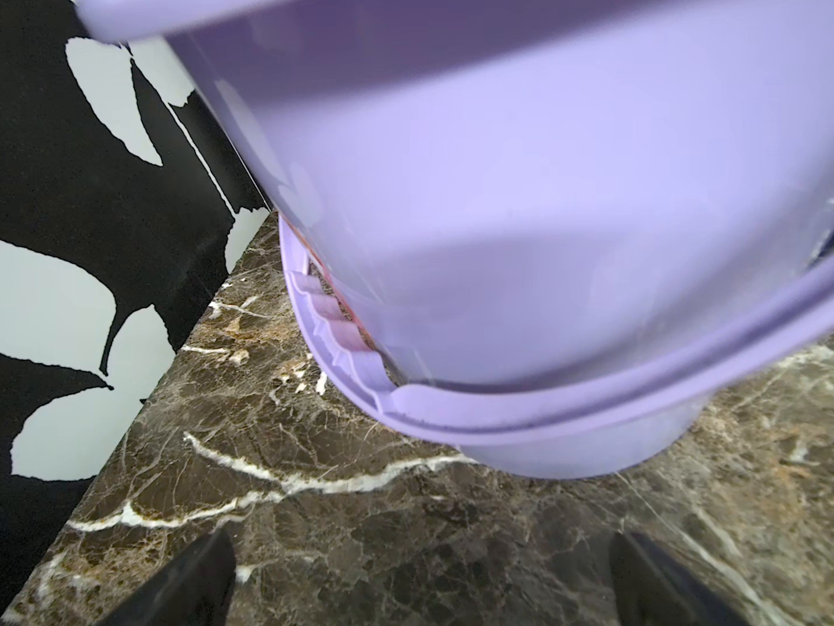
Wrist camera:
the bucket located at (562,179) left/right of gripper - Right.
